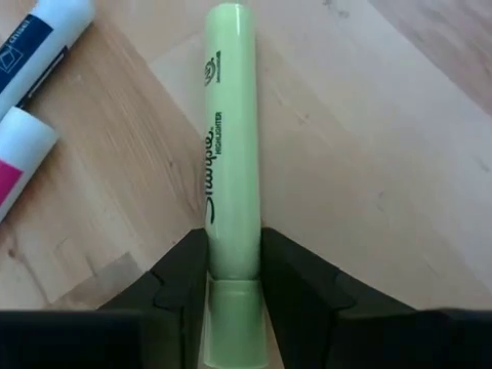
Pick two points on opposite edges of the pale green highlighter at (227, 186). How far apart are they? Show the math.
Physical size ~ 1.6 cm
Edge pixels: (205, 187), (258, 185)
Size in pixels = sqrt((258 - 205)**2 + (187 - 185)**2) = 53 px
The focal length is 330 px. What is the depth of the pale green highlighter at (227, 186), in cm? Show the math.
Depth = focal length * physical size / size in pixels = 330 * 1.6 / 53 = 10.0 cm
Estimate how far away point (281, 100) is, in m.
0.11
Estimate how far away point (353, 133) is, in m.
0.11
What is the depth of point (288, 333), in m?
0.08
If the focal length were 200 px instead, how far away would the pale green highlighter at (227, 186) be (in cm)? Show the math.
Depth = focal length * physical size / size in pixels = 200 * 1.6 / 53 = 6.0 cm
